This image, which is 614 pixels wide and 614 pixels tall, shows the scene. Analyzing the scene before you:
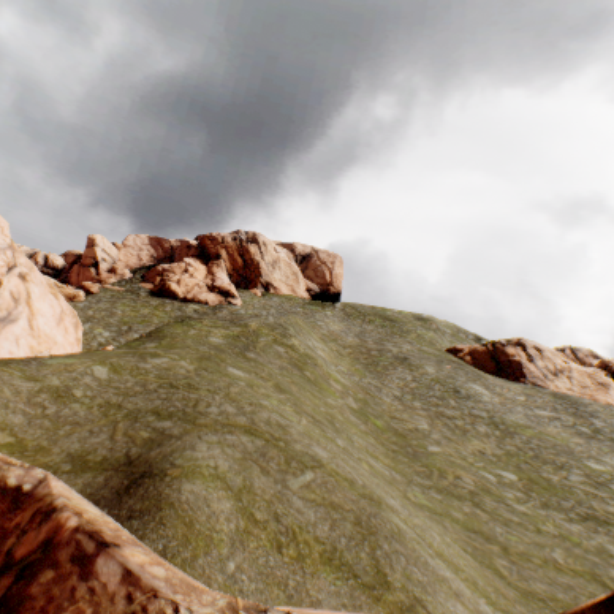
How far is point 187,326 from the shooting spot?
34.4 metres

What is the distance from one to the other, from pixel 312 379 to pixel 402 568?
19.7 meters

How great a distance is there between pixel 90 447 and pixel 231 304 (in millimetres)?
54992

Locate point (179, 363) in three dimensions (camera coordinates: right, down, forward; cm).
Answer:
(-604, 250, 2342)

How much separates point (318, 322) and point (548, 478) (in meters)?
37.8

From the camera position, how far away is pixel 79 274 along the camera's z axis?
7199 cm

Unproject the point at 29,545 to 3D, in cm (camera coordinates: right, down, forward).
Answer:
(-463, 388, 838)

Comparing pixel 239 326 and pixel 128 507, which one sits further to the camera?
pixel 239 326

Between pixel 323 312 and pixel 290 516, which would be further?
pixel 323 312

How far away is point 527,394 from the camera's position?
5101 centimetres

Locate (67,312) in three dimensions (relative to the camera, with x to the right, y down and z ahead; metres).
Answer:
(-14.18, 0.31, 28.29)

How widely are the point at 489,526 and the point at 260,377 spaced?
1111cm

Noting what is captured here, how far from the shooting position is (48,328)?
25.1m

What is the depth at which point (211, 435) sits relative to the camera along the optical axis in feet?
49.8

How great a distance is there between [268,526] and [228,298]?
58972 mm

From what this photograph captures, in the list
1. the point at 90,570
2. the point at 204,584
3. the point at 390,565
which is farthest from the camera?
the point at 390,565

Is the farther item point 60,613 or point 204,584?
point 204,584

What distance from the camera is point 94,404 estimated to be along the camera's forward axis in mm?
17292

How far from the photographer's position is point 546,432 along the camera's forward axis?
38477 mm

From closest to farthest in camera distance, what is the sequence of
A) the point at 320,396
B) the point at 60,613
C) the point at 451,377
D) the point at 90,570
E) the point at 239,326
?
the point at 60,613, the point at 90,570, the point at 320,396, the point at 239,326, the point at 451,377

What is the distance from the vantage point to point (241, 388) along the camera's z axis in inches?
850

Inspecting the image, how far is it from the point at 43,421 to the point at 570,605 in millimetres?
15816

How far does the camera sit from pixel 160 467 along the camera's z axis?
1297 cm
